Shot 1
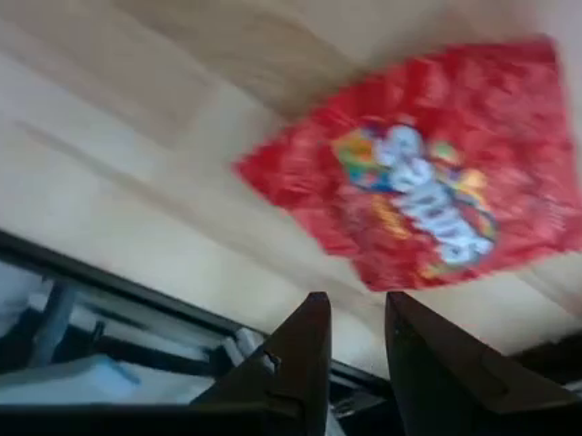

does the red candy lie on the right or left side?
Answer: Right
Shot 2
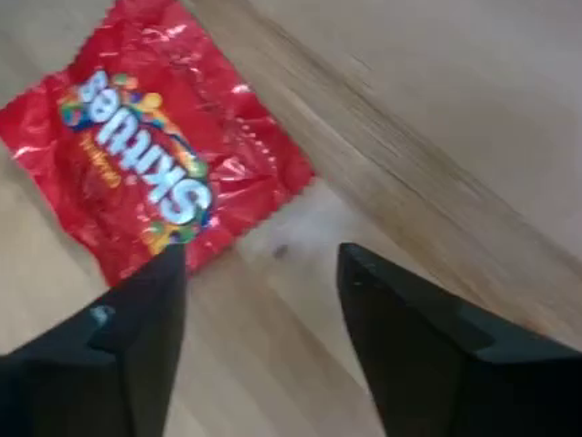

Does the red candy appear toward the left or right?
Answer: Left
